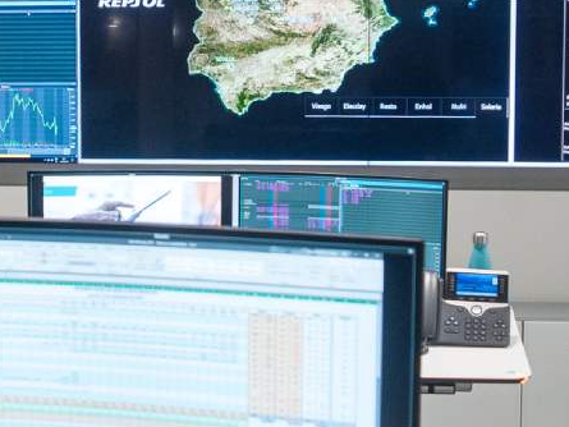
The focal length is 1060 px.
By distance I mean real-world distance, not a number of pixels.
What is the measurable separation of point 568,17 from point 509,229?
2.53 feet

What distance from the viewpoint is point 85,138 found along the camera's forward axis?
384 cm

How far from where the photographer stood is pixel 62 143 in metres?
3.85

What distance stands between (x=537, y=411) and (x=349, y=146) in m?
1.11

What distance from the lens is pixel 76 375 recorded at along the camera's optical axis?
4.35ft

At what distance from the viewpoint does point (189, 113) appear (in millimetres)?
3785

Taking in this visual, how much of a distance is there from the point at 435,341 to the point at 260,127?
115cm

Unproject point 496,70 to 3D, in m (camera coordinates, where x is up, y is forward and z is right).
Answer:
(0.49, 3.60, 0.73)

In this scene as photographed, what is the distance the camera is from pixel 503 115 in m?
3.63

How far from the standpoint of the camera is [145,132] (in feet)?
12.5

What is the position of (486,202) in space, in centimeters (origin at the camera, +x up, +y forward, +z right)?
(4, 373, 72)

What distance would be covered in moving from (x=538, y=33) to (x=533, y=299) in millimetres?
951

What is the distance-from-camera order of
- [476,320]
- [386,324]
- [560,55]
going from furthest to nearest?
[560,55] → [476,320] → [386,324]

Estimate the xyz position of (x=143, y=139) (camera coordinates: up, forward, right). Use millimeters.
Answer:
(264, 3811, -493)

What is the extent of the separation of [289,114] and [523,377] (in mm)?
1426

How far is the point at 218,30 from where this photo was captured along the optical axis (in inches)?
147

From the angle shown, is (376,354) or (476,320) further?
(476,320)

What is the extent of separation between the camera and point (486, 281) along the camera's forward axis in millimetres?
3128

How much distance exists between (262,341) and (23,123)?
109 inches

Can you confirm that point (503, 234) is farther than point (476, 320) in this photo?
Yes

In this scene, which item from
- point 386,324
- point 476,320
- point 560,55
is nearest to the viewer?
point 386,324

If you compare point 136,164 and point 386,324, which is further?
point 136,164

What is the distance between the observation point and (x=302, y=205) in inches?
120
